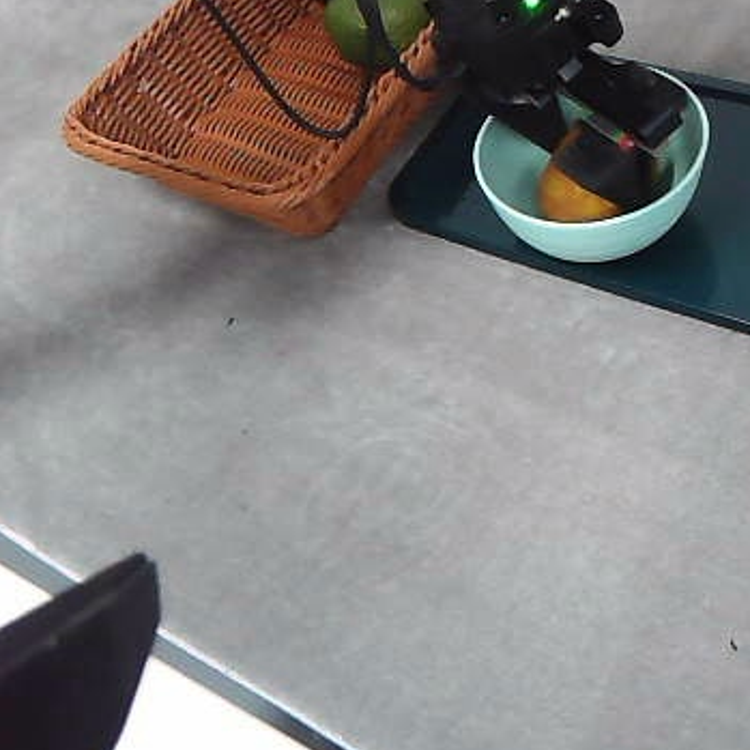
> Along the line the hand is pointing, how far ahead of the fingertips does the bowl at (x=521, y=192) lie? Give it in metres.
Roughly 0.41 m.
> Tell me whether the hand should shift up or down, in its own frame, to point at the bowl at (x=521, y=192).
Down.
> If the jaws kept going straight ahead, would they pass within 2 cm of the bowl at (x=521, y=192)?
No.
